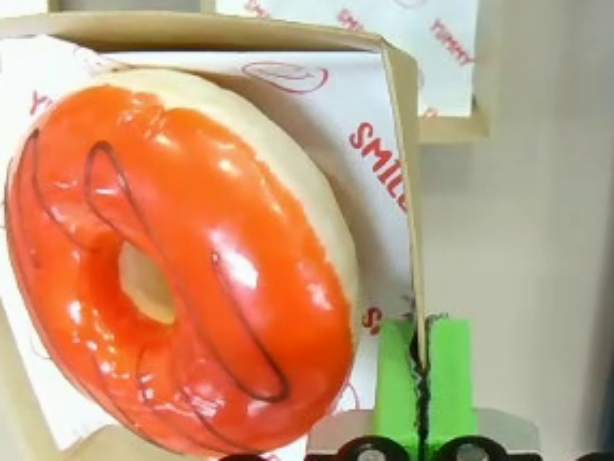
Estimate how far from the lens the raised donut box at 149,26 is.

15.5 cm.

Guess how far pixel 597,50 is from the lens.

33.9 cm.

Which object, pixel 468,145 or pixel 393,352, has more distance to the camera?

Pixel 468,145.

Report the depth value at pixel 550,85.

35.0 cm.

